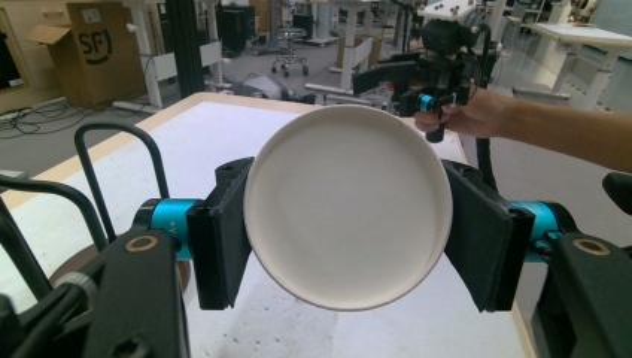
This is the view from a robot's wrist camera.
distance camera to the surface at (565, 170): 1771 millimeters
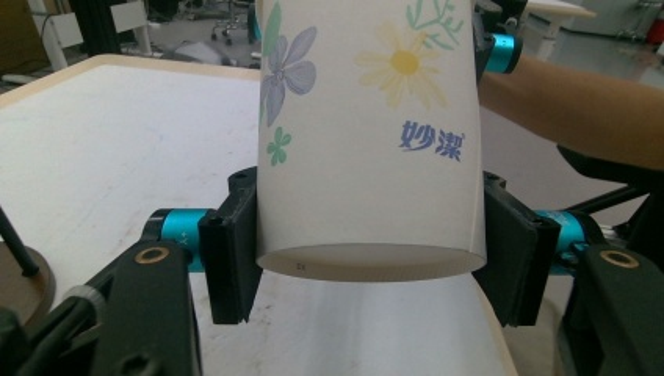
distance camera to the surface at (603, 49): 3947 millimeters
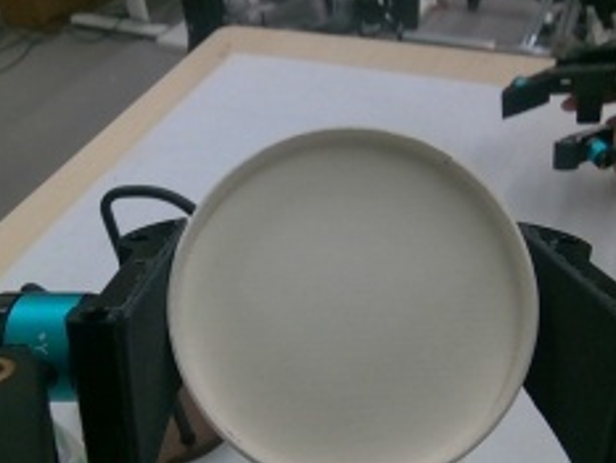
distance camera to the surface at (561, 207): 466 millimeters
